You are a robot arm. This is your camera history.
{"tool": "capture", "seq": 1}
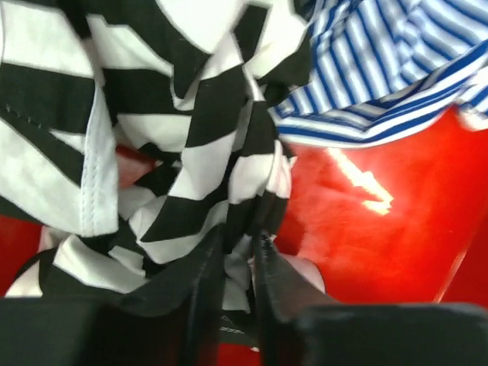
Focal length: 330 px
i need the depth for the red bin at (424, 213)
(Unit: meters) 0.206
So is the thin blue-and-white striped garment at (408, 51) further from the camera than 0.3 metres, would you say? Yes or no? no
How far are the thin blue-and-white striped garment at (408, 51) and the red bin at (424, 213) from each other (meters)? 0.102
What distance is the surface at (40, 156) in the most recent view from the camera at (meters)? 0.116
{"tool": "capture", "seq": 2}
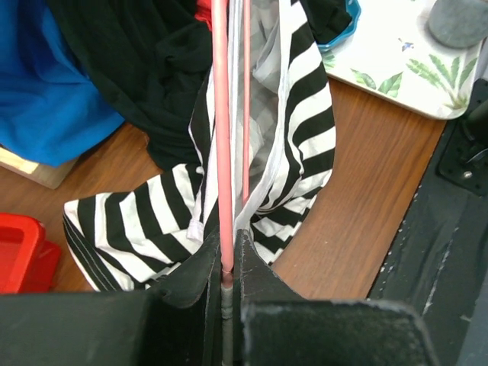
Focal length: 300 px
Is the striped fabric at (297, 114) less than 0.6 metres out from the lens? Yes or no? yes
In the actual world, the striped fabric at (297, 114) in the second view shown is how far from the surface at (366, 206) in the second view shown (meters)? 0.176
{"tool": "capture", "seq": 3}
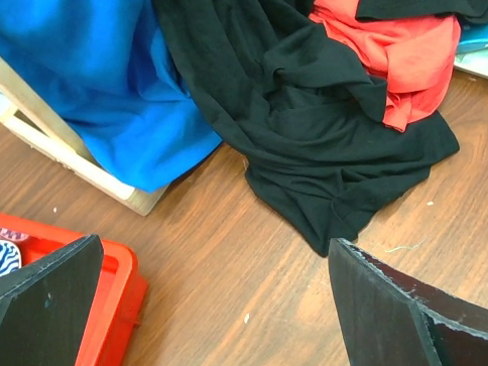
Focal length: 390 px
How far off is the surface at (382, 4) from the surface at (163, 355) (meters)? 0.417
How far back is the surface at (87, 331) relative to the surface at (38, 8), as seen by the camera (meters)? 0.077
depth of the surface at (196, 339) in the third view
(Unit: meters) 0.377
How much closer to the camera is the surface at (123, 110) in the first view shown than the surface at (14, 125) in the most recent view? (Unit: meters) 0.343
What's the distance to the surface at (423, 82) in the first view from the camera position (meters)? 0.166
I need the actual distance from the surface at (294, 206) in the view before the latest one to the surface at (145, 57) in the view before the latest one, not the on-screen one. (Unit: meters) 0.254
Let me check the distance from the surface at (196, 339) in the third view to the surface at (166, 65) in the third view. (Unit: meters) 0.273
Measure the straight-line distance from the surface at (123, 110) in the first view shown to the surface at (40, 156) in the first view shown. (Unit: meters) 0.038
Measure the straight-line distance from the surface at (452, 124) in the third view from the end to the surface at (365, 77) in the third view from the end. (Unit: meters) 0.069
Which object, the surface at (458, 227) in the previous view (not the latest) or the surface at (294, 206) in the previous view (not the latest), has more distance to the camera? surface at (458, 227) in the previous view (not the latest)
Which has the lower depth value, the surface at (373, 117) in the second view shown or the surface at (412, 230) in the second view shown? surface at (412, 230) in the second view shown
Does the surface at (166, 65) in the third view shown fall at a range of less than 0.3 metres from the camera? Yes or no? no
